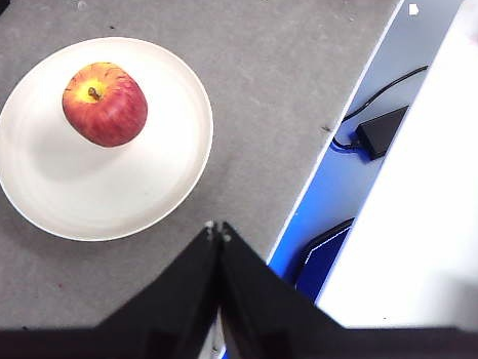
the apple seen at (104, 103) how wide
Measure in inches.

3.0 inches

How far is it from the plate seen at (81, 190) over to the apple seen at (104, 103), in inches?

3.9 inches

